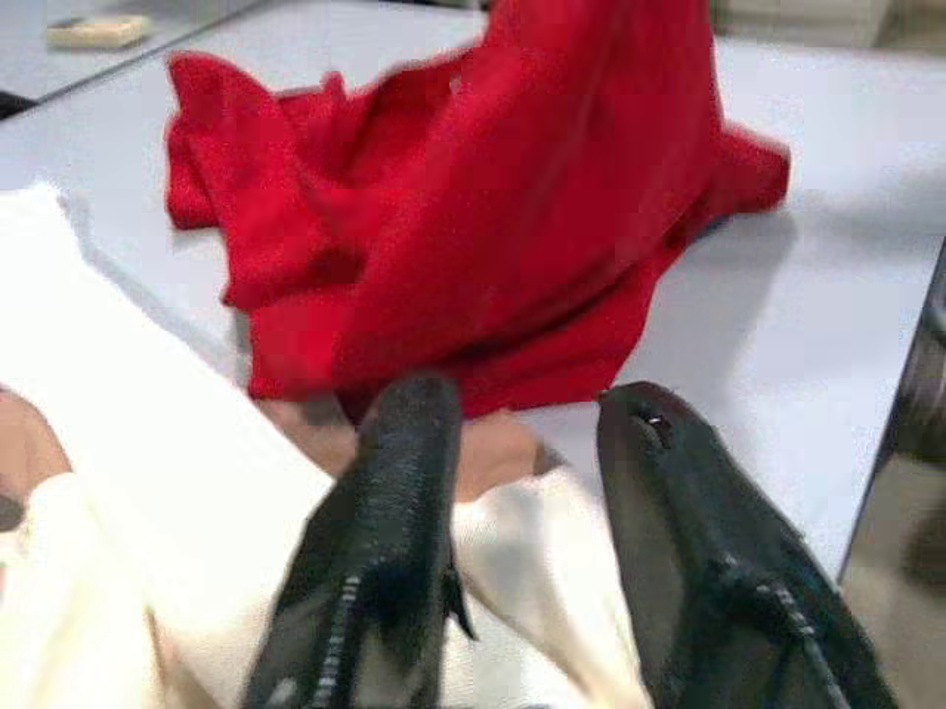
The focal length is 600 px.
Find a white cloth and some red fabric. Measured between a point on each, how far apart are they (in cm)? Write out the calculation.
White cloth: pixel (195, 498), depth ≈ 18.6 cm
Red fabric: pixel (461, 191), depth ≈ 15.2 cm
Difference in the image plane ≈ 12.1 cm
Depth difference = 18.6 - 15.2 = 3.4 cm
Distance = √(difference in the image plane² + depth difference²) = √(12.1² + 3.4²) = 12.6 cm
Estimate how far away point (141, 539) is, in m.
0.181
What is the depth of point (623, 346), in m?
0.252
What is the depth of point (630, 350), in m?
0.253
